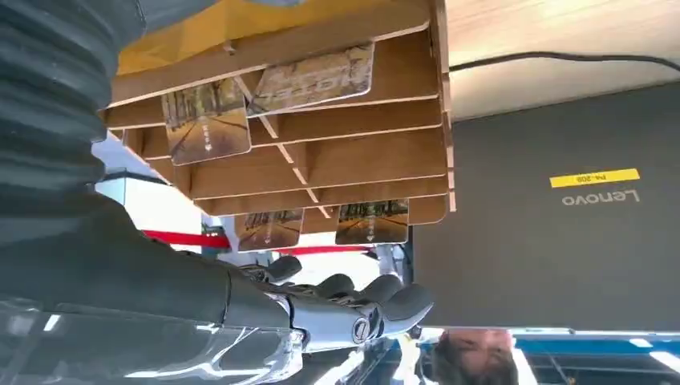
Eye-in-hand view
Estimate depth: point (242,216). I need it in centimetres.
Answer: 29.8 cm
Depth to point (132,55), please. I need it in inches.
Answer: 7.5 in
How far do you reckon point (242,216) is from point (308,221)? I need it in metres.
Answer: 0.056 m
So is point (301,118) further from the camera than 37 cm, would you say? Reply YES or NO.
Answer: NO
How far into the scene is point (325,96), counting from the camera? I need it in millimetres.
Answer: 141 mm
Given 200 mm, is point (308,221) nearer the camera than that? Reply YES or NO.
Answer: NO
